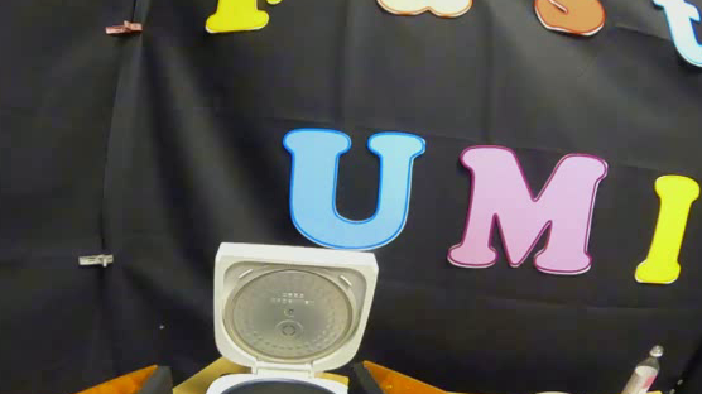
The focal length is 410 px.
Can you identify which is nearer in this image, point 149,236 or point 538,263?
point 538,263

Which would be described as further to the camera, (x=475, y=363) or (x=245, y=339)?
(x=475, y=363)

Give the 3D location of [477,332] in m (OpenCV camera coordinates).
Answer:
(0.314, 0.356, 0.875)

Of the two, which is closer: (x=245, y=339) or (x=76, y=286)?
(x=245, y=339)

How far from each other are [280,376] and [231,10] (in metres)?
0.98

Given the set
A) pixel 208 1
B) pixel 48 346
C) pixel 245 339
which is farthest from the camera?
pixel 208 1

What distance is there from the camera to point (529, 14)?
82.6 centimetres

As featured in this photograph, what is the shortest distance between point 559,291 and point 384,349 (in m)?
0.45

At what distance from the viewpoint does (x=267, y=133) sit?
0.95 m

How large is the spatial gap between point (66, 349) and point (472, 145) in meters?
1.19

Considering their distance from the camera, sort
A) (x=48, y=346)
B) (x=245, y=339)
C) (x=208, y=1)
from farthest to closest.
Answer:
(x=208, y=1), (x=48, y=346), (x=245, y=339)

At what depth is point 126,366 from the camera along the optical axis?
3.258 ft

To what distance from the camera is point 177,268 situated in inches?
39.57

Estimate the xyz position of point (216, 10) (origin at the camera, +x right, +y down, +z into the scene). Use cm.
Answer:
(-33.7, -57.4, 93.7)

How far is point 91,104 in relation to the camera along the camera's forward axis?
867mm

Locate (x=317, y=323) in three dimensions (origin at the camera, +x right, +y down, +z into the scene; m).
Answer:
(-0.044, 0.221, 0.593)

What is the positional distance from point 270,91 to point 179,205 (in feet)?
1.36

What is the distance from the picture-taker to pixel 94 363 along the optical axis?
3.009 ft

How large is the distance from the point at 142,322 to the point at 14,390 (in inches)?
17.92

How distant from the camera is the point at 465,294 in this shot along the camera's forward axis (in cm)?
88.3

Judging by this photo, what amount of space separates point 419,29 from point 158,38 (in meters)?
0.71

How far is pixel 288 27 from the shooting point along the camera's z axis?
91.8 centimetres

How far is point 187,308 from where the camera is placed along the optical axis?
1.01m
